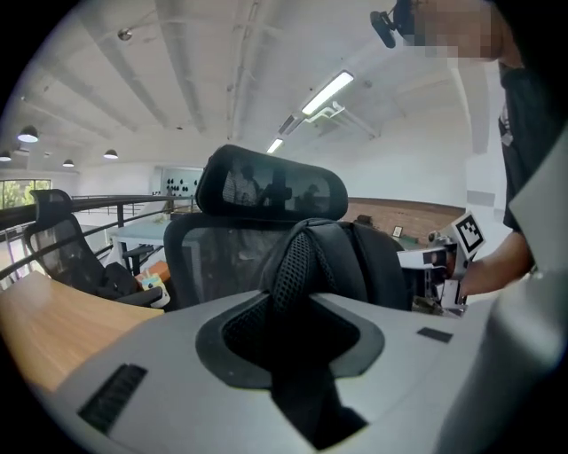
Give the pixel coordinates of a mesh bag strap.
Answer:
(297,266)

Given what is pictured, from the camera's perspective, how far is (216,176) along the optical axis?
8.48 inches

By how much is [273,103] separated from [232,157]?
11.991 feet

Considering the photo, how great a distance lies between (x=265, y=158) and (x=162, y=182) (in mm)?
7482

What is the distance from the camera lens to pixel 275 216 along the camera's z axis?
1.041 feet

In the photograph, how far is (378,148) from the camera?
7.488ft

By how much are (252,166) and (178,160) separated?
600.5 cm

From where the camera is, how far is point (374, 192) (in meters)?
2.508

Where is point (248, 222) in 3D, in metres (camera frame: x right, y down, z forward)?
(-0.096, -0.011, 0.345)

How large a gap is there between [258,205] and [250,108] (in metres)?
4.069

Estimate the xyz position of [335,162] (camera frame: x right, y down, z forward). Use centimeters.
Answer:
(141.5, -179.9, 345.7)

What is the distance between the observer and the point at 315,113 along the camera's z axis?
2.061m

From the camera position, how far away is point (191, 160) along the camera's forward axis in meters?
4.257

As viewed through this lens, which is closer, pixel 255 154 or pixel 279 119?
pixel 255 154

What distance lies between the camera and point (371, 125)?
2.324 m

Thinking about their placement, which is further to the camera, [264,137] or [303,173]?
[264,137]

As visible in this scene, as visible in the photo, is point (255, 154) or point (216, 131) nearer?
point (255, 154)

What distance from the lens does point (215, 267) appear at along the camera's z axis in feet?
0.989
